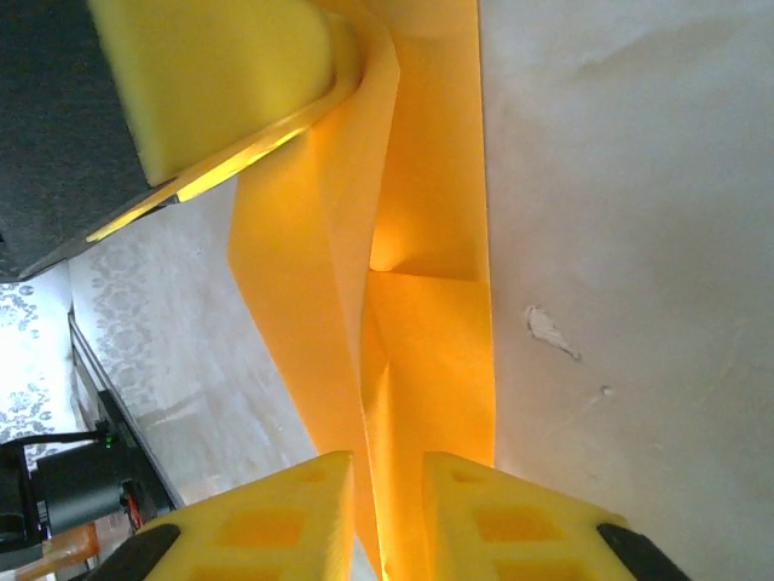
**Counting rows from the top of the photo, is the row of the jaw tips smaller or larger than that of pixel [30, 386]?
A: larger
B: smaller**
A

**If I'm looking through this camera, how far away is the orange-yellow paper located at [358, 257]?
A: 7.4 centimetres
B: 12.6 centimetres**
B

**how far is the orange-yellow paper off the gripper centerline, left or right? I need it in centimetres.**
left by 0.8 centimetres

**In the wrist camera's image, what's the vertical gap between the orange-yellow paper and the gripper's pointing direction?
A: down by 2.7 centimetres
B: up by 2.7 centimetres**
B

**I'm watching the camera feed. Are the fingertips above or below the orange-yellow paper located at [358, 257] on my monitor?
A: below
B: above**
A

